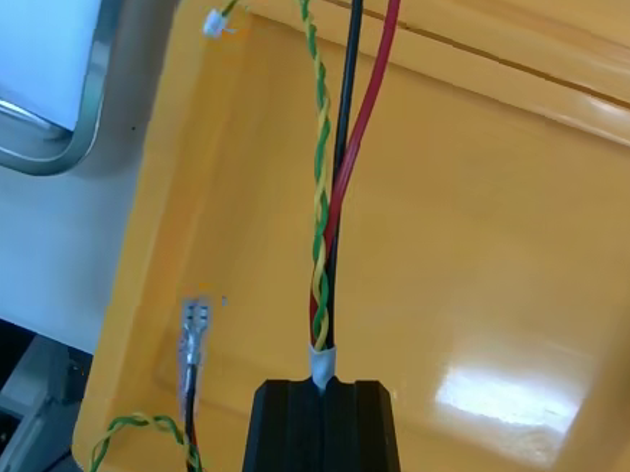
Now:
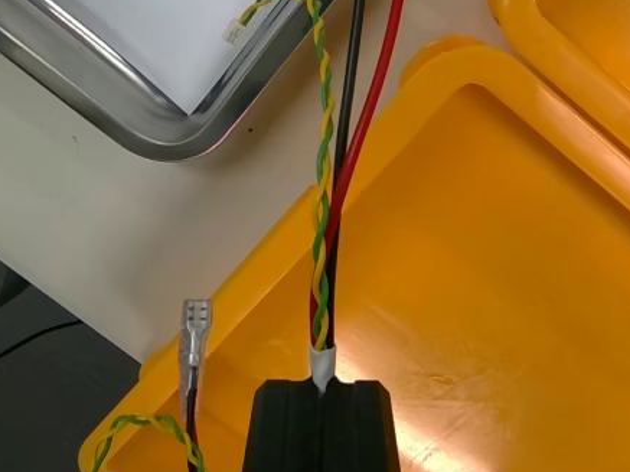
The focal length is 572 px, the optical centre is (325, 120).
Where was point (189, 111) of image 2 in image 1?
[72, 127]
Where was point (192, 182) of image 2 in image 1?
[105, 189]
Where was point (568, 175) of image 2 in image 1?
[405, 66]
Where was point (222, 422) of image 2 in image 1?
[219, 401]
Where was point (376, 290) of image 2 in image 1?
[292, 232]
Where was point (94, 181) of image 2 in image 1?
[32, 216]
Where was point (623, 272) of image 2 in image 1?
[498, 138]
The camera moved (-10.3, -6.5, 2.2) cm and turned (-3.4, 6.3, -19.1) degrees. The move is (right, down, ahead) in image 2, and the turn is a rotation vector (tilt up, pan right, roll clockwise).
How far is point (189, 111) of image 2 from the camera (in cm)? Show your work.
Same point in image 1: (72, 127)
Lens distortion: small
With the camera's turn undone = (72, 127) rotated by (3.4, -6.3, 19.1) degrees = (11, -6)
Parallax in x = 11 - 189 = -178 px
Pixels from centre = 11 - 325 = -314 px
Depth = (focal length × move right - pixels from centre × move ahead) / parallax = (572 × (-10.3) - (-314) × 2.2) / (-178) = (-5891.6 - (-690.8)) / (-178) = -5200.8 / (-178) = 29.2 cm
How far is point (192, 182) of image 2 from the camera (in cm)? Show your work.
Same point in image 1: (105, 189)
Lens distortion: small
With the camera's turn undone = (105, 189) rotated by (3.4, -6.3, 19.1) degrees = (25, 68)
Parallax in x = 25 - 192 = -167 px
Pixels from centre = 25 - 325 = -300 px
Depth = (focal length × move right - pixels from centre × move ahead) / parallax = (572 × (-10.3) - (-300) × 2.2) / (-167) = (-5891.6 - (-660)) / (-167) = -5231.6 / (-167) = 31.3 cm
